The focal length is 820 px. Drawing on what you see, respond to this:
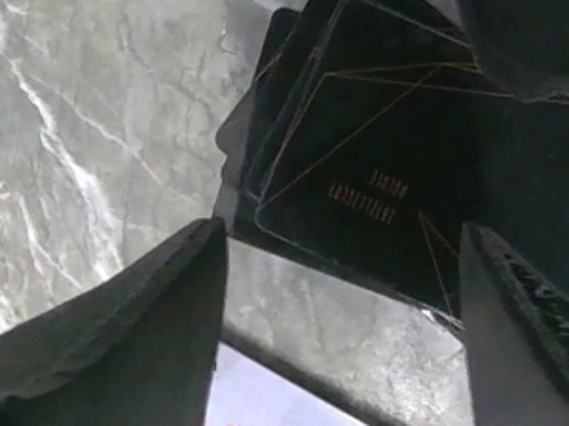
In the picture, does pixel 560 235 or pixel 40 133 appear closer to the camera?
pixel 560 235

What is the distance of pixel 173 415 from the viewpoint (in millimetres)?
116

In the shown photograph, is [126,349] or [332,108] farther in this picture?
[332,108]

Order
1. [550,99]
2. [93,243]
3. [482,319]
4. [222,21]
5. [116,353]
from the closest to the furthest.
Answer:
[116,353] < [482,319] < [550,99] < [222,21] < [93,243]

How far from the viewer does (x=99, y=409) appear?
86 millimetres

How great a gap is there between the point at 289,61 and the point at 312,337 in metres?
0.06

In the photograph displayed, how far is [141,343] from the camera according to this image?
100 millimetres

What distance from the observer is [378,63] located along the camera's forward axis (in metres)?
0.17

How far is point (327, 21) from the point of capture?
170 millimetres

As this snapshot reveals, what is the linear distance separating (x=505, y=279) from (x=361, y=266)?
0.07 m

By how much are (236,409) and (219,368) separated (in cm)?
1.1

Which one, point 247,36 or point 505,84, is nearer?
point 505,84

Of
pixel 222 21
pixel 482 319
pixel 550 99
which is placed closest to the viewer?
pixel 482 319

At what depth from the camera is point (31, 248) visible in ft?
0.67

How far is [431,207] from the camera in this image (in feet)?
0.56

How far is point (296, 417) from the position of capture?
194mm

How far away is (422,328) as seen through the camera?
0.608 feet

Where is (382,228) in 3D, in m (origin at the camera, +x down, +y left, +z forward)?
(0.003, -0.021, 0.174)

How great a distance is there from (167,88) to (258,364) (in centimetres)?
6.7

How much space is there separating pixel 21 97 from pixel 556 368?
0.15 m

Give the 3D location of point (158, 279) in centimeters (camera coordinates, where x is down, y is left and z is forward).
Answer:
(0.9, 1.7, 11.4)

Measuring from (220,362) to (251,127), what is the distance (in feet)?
0.18

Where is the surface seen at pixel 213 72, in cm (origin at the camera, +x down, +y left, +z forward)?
(-3.1, 1.5, 18.2)
